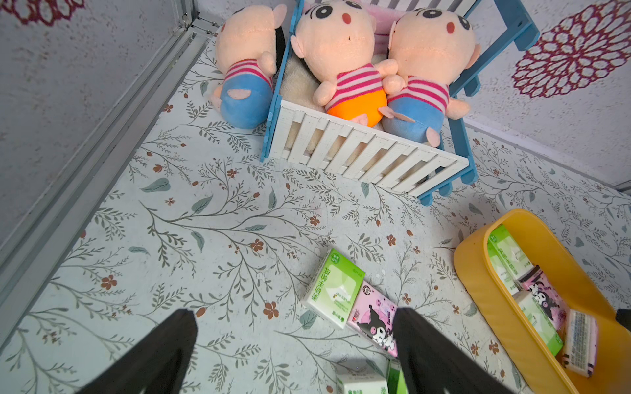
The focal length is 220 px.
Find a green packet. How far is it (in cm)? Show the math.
Position in the image: (334, 289)
Edge pixels: (315, 277), (355, 298)
Apparent size = √((355 − 315)² + (298 − 277)²) = 45 px
Actual size ≈ 5.5 cm
Distance from the camera = focal length × actual size / apparent size = 220 × 5.5 / 45 = 26.9 cm
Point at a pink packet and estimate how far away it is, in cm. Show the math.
Position in the image: (373, 309)
Edge pixels: (367, 337), (391, 302)
Apparent size = √((391 − 367)² + (337 − 302)²) = 42 px
Actual size ≈ 5.1 cm
Distance from the camera = focal length × actual size / apparent size = 220 × 5.1 / 42 = 26.7 cm
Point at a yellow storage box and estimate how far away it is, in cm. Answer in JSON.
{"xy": [546, 376], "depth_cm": 28.0}
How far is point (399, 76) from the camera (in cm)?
30.8
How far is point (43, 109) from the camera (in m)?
0.26
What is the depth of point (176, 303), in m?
0.24
